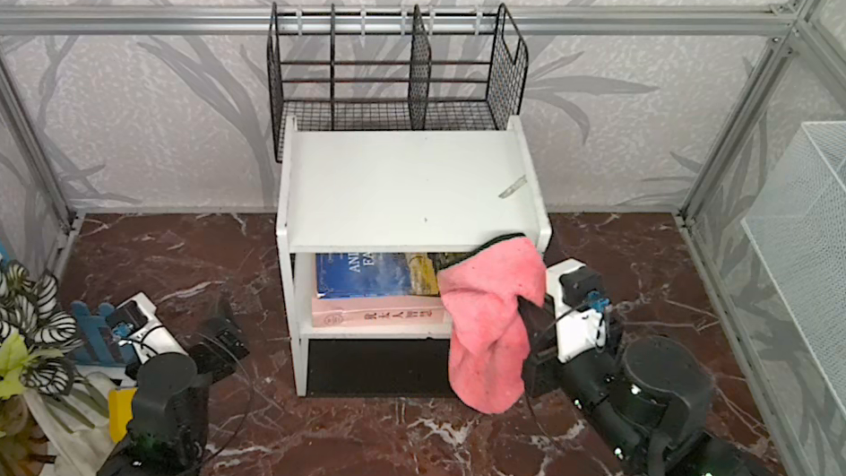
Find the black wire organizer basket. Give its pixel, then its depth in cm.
(466, 64), 104.8 cm
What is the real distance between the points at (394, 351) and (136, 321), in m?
0.321
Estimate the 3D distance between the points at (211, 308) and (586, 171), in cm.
78.5
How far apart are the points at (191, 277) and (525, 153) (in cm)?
62.0
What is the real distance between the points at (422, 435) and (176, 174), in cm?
64.4
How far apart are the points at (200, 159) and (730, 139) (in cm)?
91.6
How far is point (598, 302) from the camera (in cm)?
56.8
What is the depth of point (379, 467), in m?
0.924
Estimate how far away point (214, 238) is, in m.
1.204
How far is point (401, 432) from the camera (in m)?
0.957
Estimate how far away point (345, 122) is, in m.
1.108
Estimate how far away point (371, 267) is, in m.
0.862
